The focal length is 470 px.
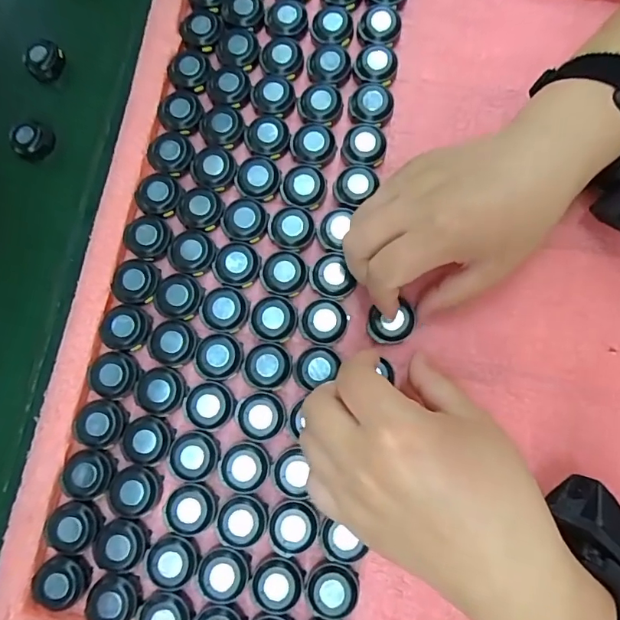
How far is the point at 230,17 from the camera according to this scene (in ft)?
1.10

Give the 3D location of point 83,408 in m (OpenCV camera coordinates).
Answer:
(-0.140, 0.061, 0.291)

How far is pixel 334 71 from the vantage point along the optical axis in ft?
1.06

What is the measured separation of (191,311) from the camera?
0.30 meters

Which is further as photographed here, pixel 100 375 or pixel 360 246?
pixel 100 375

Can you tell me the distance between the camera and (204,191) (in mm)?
314

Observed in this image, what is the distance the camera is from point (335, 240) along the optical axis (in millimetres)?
302

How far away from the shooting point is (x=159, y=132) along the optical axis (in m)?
0.33

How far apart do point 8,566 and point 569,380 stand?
0.35 metres

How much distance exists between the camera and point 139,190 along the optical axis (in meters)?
0.32

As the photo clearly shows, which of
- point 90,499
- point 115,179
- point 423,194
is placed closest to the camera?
point 423,194

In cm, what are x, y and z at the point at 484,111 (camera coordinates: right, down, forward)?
(12.0, -13.7, 32.5)

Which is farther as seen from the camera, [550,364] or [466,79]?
[466,79]

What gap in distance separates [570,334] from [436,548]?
16.9 centimetres

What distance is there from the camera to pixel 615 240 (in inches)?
12.10

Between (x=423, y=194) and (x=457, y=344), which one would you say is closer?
(x=423, y=194)

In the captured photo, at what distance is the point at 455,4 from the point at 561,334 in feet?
0.81

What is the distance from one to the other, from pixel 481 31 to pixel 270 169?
183 mm

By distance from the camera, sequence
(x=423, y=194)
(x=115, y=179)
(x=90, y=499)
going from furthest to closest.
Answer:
1. (x=115, y=179)
2. (x=90, y=499)
3. (x=423, y=194)

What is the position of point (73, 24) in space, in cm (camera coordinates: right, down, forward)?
(-41.3, -49.9, 82.3)

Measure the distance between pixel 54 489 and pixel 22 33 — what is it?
0.85m

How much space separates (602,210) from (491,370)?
0.12 meters

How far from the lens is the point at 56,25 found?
0.81 metres
